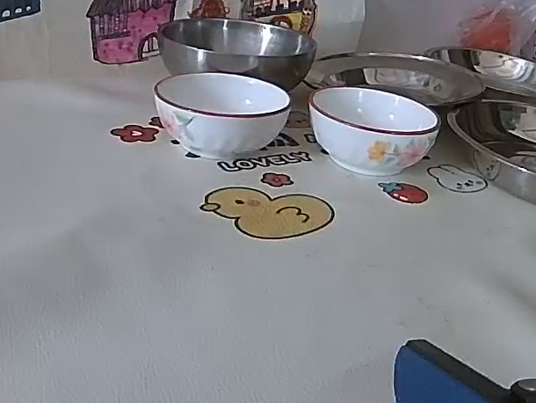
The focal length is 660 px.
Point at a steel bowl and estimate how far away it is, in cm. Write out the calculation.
Position in the image: (270, 64)
Opposite edges: (159, 40), (313, 61)
Span in the image = sqrt((313 - 159)^2 + (61 - 40)^2) = 155 px
Real span ≈ 11.7 cm
Depth = focal length * real span / span in the image = 660 * 11.7 / 155 = 49.8 cm
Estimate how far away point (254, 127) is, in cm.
39.1
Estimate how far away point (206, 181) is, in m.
0.385
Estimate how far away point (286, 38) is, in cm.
53.4
